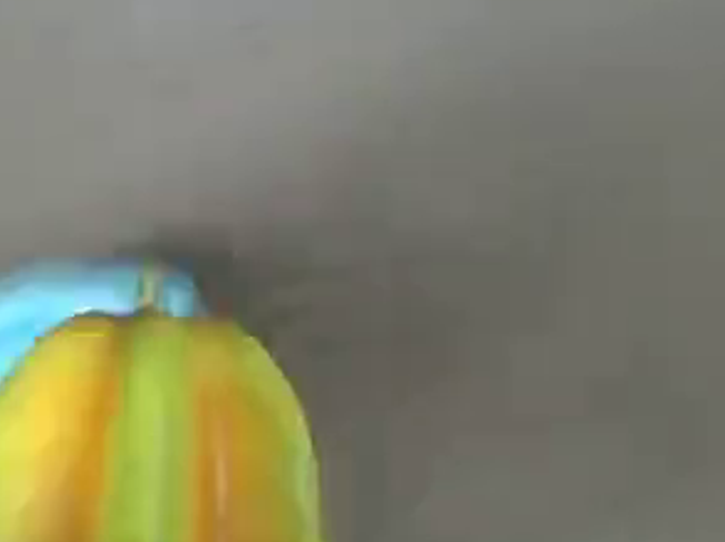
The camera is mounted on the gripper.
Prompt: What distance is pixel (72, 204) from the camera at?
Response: 44.7 cm

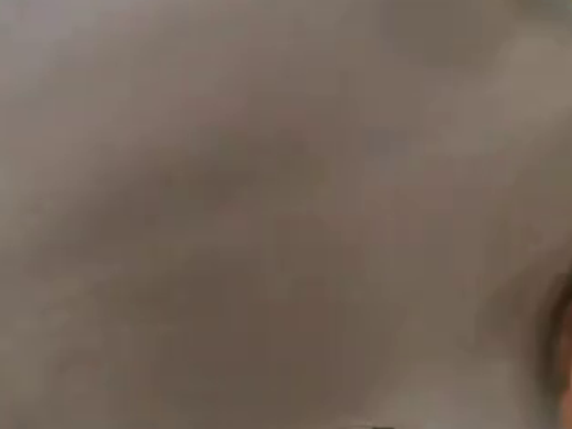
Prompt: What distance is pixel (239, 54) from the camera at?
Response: 40.6 cm

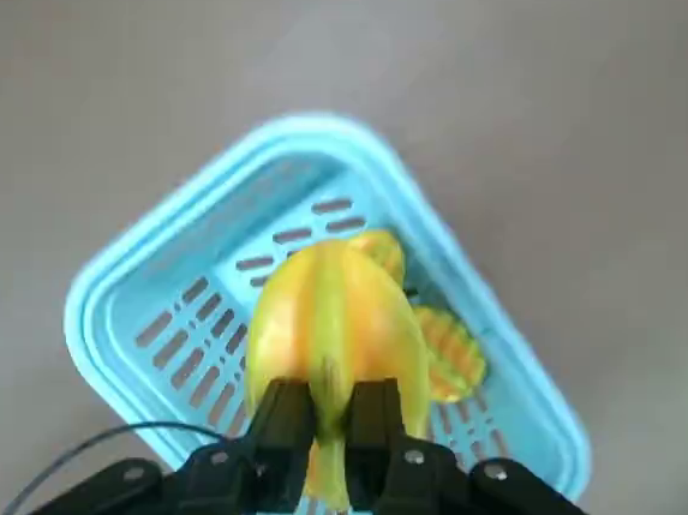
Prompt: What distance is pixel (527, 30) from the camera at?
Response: 39.2 cm

